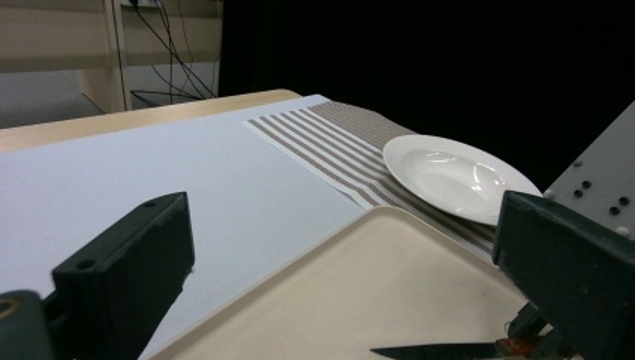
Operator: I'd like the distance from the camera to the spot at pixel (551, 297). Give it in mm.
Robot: 76
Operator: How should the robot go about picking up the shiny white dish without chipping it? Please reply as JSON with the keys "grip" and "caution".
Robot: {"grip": "pinch the rim gently and lift slowly, keeping it level", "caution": "avoid squeezing hard or knocking it, as it may be breakable"}
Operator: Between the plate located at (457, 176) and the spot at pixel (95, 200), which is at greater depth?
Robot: plate located at (457, 176)
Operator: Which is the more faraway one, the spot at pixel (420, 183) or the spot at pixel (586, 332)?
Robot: spot at pixel (420, 183)
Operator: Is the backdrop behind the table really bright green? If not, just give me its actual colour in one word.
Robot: Black
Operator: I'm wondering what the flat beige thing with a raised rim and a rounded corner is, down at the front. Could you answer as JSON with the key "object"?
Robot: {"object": "tray"}
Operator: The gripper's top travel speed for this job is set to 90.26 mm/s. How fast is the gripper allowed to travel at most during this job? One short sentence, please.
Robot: The gripper may travel at up to 90.26 mm/s.
